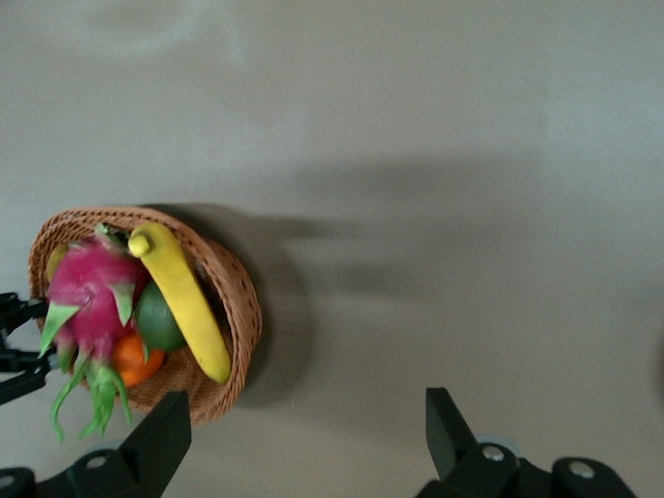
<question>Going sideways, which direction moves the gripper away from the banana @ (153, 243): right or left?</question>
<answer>right</answer>
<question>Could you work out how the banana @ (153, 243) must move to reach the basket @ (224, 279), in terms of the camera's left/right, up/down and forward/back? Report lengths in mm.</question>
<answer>right: 82 millimeters; down: 34 millimeters; back: 34 millimeters</answer>
